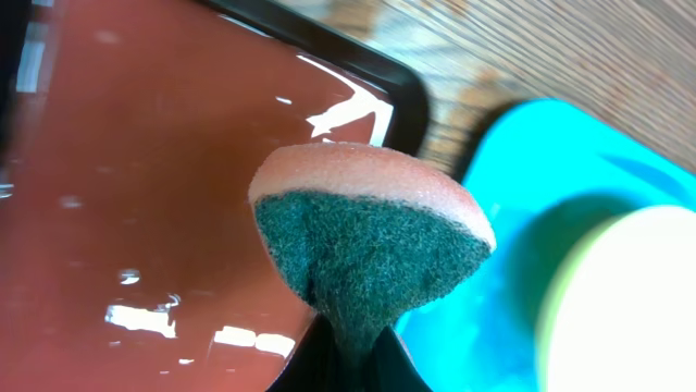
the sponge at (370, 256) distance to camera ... 2.9 inches
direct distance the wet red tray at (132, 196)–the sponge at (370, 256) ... 6.3 inches
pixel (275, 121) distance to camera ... 7.5 inches
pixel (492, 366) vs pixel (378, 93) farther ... pixel (492, 366)
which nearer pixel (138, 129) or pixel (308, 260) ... pixel (308, 260)
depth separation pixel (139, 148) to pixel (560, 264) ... 3.5 inches
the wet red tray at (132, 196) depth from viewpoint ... 7.1 inches
